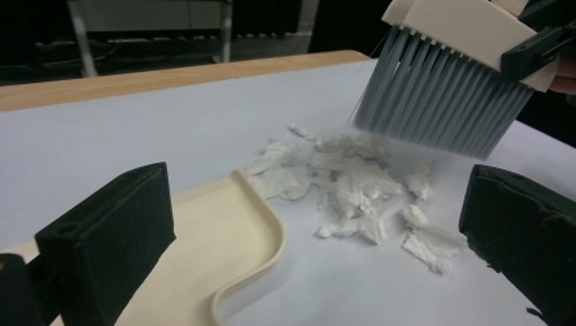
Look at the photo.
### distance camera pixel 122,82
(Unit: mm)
416 mm

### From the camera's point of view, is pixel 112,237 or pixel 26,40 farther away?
pixel 26,40

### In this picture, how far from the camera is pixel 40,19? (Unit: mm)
1362 mm

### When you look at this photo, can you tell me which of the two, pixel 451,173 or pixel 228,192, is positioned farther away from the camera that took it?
pixel 451,173

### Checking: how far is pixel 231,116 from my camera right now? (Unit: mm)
363 mm

